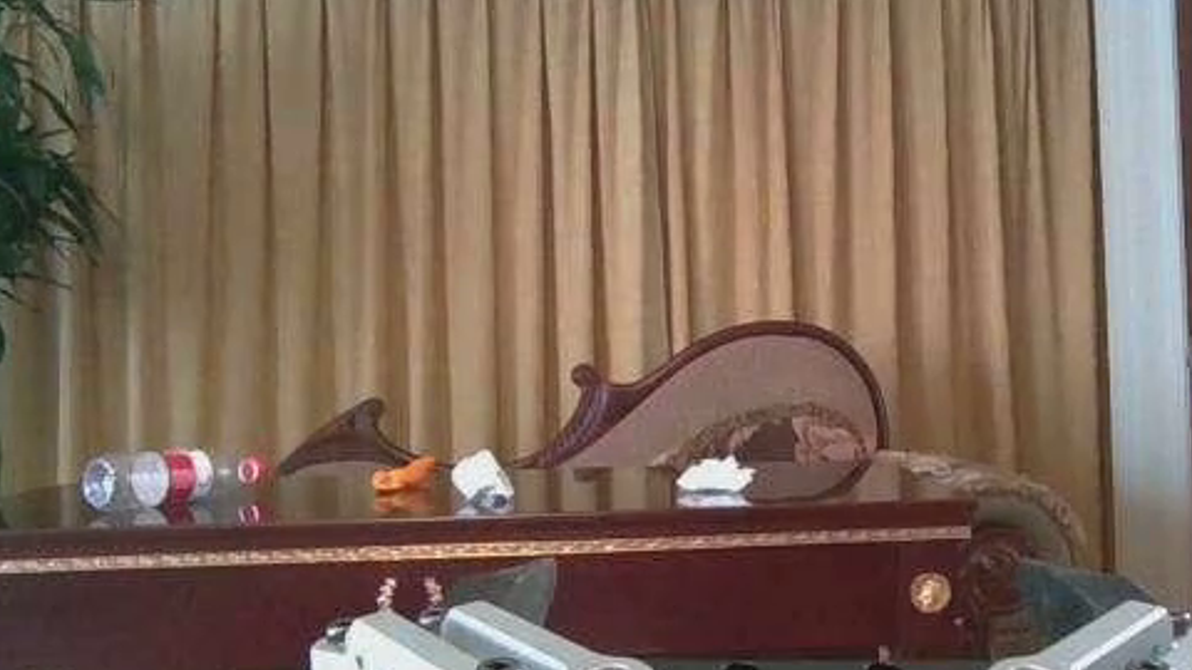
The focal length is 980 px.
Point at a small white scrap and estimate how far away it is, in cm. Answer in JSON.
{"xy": [738, 482], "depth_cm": 111.0}
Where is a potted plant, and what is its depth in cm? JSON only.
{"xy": [33, 85], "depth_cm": 254.4}
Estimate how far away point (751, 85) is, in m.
3.232
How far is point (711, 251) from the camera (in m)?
3.199
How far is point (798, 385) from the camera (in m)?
2.589
